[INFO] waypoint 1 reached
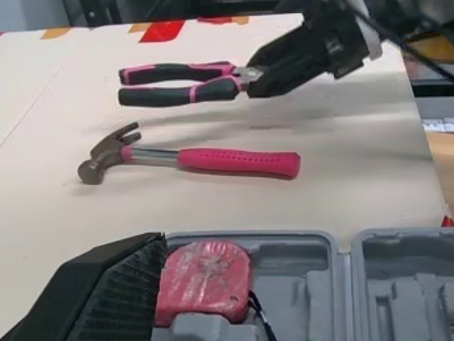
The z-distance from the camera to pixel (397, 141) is 42.2 centimeters.
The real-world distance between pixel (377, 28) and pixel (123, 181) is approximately 23.2 centimeters.
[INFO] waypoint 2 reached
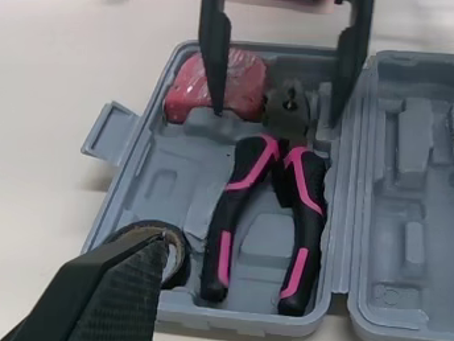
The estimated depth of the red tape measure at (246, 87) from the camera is 32.3 centimeters.
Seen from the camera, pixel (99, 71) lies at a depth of 37.9 centimeters.
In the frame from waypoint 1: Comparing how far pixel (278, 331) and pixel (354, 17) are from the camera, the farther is pixel (354, 17).
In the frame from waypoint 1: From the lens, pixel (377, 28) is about 38.3 centimeters away.
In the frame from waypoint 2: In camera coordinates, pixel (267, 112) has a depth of 31.5 centimeters.
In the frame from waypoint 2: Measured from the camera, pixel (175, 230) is 26.2 centimeters away.
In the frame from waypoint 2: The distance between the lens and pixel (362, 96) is 31.0 centimeters.
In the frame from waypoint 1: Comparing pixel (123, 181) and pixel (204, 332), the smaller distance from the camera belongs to pixel (204, 332).
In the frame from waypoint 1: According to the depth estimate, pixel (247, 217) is 37.6 centimeters from the camera.
